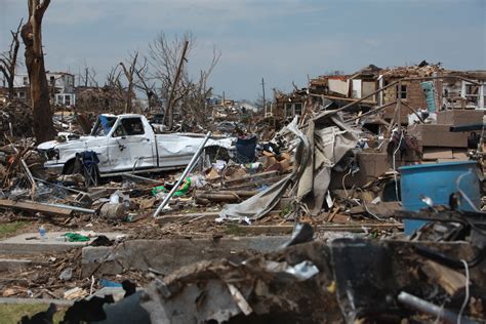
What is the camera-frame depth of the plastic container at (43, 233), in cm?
970.7
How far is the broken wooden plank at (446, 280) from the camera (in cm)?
321.5
